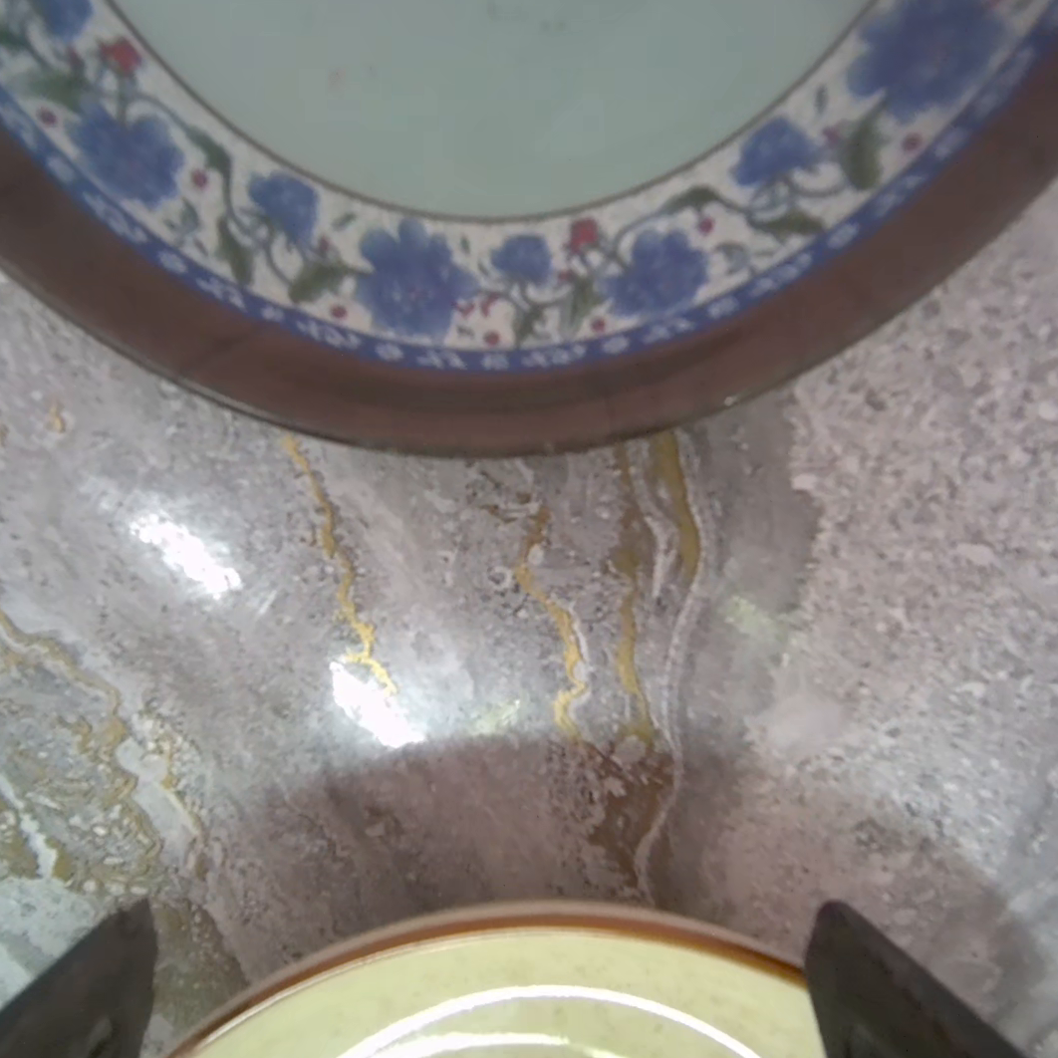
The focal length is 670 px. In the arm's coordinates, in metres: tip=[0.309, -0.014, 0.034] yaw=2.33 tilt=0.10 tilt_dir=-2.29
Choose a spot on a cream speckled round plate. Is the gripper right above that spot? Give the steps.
Cream speckled round plate: pixel (536, 990)
Spot straight below the gripper: (475, 815)
Gap right in the picture ≈ 0.010 m
Gap up in the picture ≈ -0.022 m
Picture right, in the arm's axes = (cos(yaw), sin(yaw)) = (cos(2.33), sin(2.33)) = (-0.688, 0.725)
Picture up, in the arm's axes = (-sin(yaw), cos(yaw)) = (-0.725, -0.688)
Move = gap right × picture right + gap up × picture up = 0.010 × (-0.688, 0.725) + (-0.022) × (-0.725, -0.688) = (0.009, 0.022) m
Goal = tip + move = (0.309, -0.014) + (0.009, 0.022) = (0.318, 0.008) m
Distance to move = √(0.009² + 0.022²) = 0.024 m
Lined up (within 0.02 m)? 0.024 ≥ 0.02, so no
